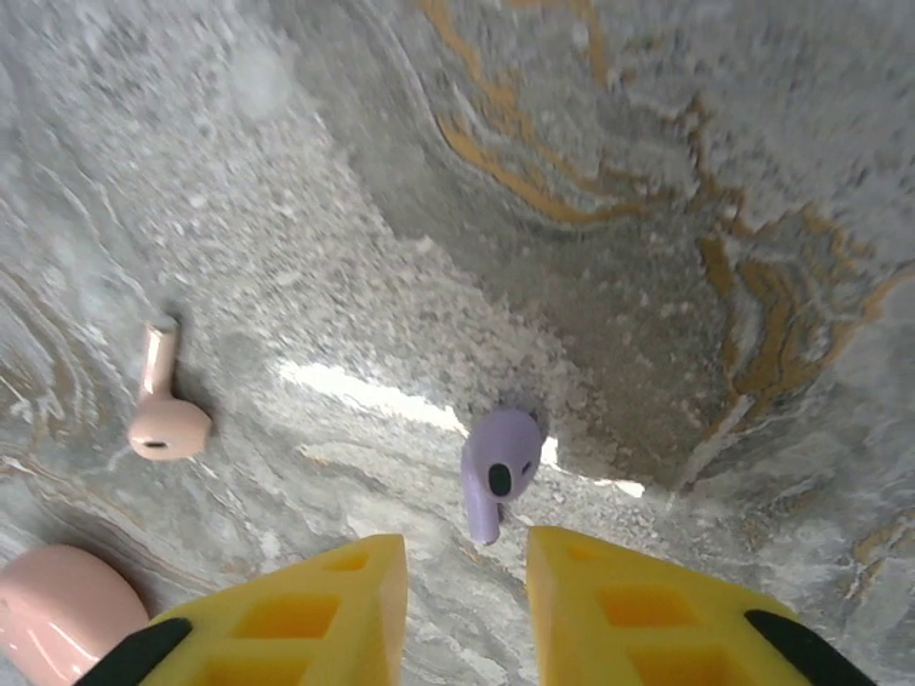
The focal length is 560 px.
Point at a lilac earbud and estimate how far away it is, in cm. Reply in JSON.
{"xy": [501, 460], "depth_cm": 9.1}
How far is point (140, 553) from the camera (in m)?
0.158
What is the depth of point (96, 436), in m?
0.145
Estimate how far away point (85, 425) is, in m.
0.144
